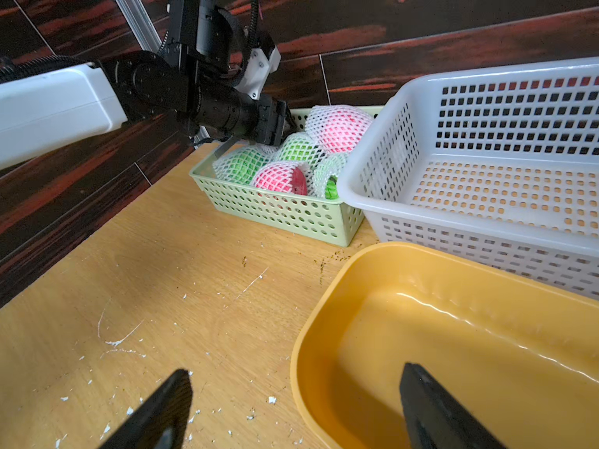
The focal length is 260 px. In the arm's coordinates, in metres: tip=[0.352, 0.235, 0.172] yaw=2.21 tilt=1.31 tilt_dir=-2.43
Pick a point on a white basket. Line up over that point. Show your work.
White basket: at (479, 247)
Where the gripper would land: (337, 445)
Gap right in the picture ≈ 0.135 m
Gap up in the picture ≈ 0.119 m
Picture right, in the arm's axes = (cos(yaw), sin(yaw)) = (cos(2.21), sin(2.21)) = (-0.597, 0.803)
Picture up, in the arm's axes = (-sin(yaw), cos(yaw)) = (-0.803, -0.597)
Move = gap right · picture right + gap up · picture up = 0.135 · (-0.597, 0.803) + 0.119 · (-0.803, -0.597) = (-0.176, 0.037) m
Target = tip + move = (0.352, 0.235) + (-0.176, 0.037) = (0.176, 0.272) m
Length of the move = √((-0.176)² + 0.037²) = 0.180 m
Already lined up (within 0.02 m)? 0.180 ≥ 0.02, so no
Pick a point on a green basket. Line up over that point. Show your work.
Green basket: at (289, 214)
Where the gripper would land: (337, 445)
Gap right in the picture ≈ -0.037 m
Gap up in the picture ≈ 0.240 m
Picture right, in the arm's axes = (cos(yaw), sin(yaw)) = (cos(2.21), sin(2.21)) = (-0.597, 0.803)
Picture up, in the arm's axes = (-sin(yaw), cos(yaw)) = (-0.803, -0.597)
Move = gap right · picture right + gap up · picture up = -0.037 · (-0.597, 0.803) + 0.240 · (-0.803, -0.597) = (-0.171, -0.173) m
Target = tip + move = (0.352, 0.235) + (-0.171, -0.173) = (0.181, 0.062) m
Length of the move = √((-0.171)² + (-0.173)²) = 0.243 m
Already lined up (within 0.02 m)? 0.243 ≥ 0.02, so no
